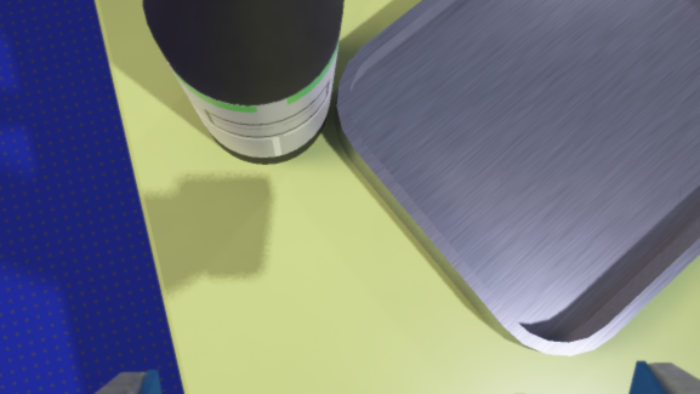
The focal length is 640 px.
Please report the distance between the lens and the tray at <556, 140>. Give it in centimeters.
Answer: The tray at <556, 140> sits about 26.8 cm away.
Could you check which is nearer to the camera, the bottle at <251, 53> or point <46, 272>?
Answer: Closer: the bottle at <251, 53>
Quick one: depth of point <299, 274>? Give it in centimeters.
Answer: It's roughly 25.6 cm from the lens.
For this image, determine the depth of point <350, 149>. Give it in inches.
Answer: Approximately 9.9 in.
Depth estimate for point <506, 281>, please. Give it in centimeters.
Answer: Its depth is about 25.8 cm.
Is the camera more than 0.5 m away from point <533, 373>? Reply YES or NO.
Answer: NO
